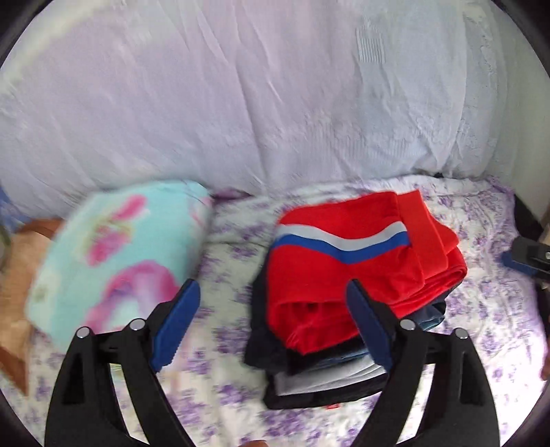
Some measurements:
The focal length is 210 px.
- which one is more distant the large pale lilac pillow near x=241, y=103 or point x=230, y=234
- That's point x=230, y=234.
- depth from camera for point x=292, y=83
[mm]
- Depth: 320 mm.
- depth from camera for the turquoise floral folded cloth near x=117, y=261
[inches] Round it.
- Around 11 in.
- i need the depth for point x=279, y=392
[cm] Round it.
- Approximately 22 cm.
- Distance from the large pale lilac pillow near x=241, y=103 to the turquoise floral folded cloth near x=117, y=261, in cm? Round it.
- My estimate is 36 cm.
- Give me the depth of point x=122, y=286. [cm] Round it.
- Somewhere near 25 cm.
